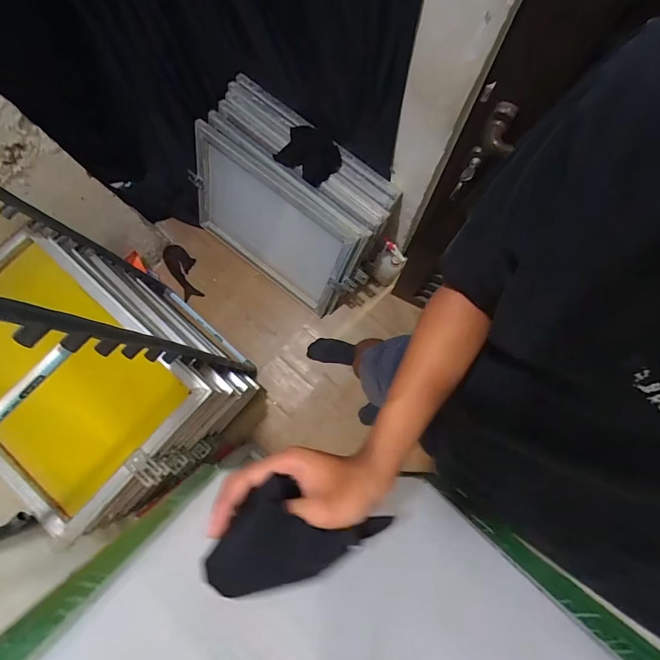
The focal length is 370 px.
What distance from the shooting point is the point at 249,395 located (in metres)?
1.421

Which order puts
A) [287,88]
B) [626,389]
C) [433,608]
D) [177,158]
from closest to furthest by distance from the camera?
[626,389]
[433,608]
[287,88]
[177,158]

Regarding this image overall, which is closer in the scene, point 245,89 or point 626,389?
point 626,389

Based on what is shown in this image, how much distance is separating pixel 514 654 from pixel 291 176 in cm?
131.7

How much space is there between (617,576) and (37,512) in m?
1.076

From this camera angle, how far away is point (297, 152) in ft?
3.623

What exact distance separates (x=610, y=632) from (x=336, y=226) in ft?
3.357

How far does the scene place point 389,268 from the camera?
1441 millimetres

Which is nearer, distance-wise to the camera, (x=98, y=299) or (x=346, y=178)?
(x=98, y=299)

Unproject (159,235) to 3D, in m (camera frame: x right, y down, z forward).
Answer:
(-0.672, -0.374, 1.441)

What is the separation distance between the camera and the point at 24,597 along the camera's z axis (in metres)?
0.712

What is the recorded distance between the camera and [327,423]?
1437 mm

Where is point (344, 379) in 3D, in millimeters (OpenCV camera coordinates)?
(57, 198, 1474)

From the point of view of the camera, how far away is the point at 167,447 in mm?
1008

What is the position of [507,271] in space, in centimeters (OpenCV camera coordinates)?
(14.0, -4.6, 28.7)

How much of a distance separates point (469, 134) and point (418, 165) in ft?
0.542

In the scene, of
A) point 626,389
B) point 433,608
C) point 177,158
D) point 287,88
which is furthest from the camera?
point 177,158

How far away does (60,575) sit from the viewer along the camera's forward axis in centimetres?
79.7

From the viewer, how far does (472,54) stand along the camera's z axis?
2.054ft

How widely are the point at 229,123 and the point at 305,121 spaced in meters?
0.247

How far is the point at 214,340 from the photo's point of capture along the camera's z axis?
1.472 meters

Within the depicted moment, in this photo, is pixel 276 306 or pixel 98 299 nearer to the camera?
pixel 98 299

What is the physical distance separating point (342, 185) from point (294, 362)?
28.11 inches
